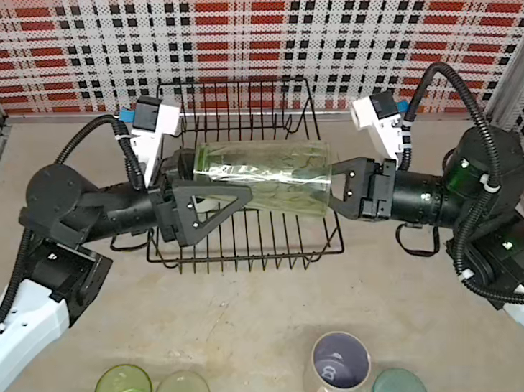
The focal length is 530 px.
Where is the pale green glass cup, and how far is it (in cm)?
(182, 390), 73.9 cm
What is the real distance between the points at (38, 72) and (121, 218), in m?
0.741
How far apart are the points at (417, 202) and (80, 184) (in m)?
0.349
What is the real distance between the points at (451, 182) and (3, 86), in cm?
101.5
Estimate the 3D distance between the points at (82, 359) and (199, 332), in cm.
20.2
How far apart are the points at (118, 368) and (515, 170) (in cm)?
59.1
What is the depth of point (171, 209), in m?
0.522
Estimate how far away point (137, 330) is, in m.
0.910
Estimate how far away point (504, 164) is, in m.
0.493
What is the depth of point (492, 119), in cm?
125.0
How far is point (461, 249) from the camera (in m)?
0.524
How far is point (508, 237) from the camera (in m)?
0.529
